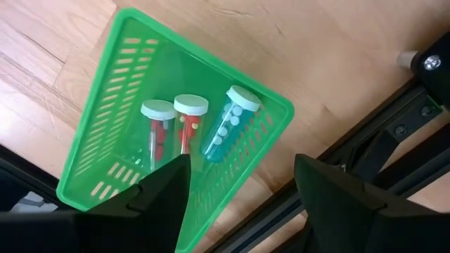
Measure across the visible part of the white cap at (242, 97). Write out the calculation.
Real span ≈ 2.6 cm
Endpoints: (229, 88), (258, 108)
Span in the image = sqrt((258 - 229)^2 + (108 - 88)^2) = 35 px
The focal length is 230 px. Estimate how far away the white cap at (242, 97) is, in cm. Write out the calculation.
Depth = focal length * real span / span in the image = 230 * 2.6 / 35 = 17.1 cm
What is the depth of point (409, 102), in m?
0.16
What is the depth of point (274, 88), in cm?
18.6
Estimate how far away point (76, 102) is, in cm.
20.4
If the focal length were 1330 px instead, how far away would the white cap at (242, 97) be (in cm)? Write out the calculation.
Depth = focal length * real span / span in the image = 1330 * 2.6 / 35 = 98.8 cm
